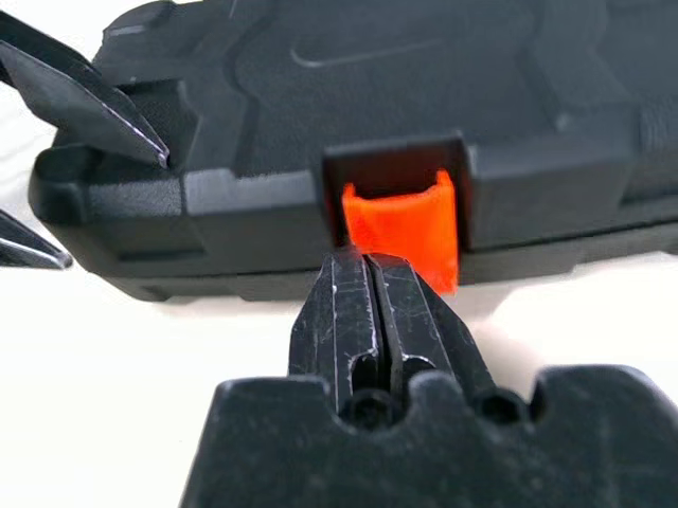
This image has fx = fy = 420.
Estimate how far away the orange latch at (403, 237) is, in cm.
10.9
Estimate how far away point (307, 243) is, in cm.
11.7
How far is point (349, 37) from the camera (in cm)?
14.3
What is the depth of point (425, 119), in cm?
11.1
